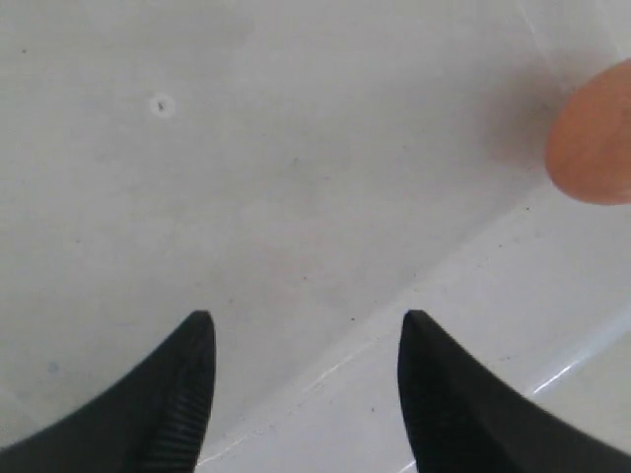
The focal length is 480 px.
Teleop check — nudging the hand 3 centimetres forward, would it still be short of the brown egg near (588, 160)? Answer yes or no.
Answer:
yes
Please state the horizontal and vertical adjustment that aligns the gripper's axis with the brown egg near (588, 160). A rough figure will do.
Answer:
Go 8 centimetres right and 4 centimetres up.
